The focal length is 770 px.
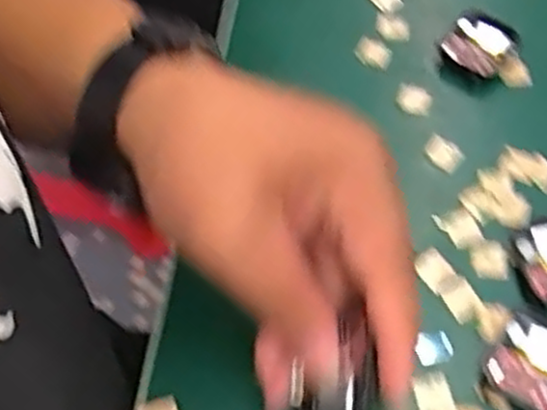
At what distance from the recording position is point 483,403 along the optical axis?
327 millimetres

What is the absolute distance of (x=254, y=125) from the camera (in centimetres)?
27.2

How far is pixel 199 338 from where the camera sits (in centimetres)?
35.0

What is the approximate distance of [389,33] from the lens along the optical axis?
459 millimetres

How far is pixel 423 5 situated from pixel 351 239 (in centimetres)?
25.6

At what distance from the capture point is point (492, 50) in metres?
0.436

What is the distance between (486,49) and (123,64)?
230mm

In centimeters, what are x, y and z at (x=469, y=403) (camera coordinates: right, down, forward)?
(8.6, 8.7, 32.9)

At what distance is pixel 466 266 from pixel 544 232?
0.139 feet

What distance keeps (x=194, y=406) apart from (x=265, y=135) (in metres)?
0.136

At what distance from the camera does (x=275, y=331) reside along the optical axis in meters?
0.283

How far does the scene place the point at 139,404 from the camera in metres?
0.344

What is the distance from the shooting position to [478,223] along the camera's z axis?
0.379 meters

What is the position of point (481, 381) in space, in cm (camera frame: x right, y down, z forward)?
(9.2, 7.8, 33.0)

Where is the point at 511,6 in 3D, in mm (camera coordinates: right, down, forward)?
(150, -126, 473)

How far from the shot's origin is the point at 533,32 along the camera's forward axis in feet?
1.485
